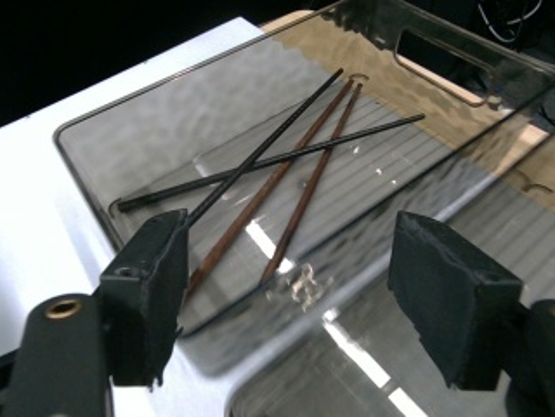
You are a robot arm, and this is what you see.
Q: How far does the surface at 385,183 lie from the point of view of this shot? Answer in m.
A: That's 0.278 meters.
Q: What is the depth value of the surface at 210,372? Answer in m.
A: Its depth is about 0.199 meters.
Q: does the camera sit more than 0.5 meters from the chopsticks seen at 276,174
(Y/N)
A: N
Q: How much farther from the camera is the surface at 273,124 than the surface at 281,235? Answer in m.
A: 0.063 meters.
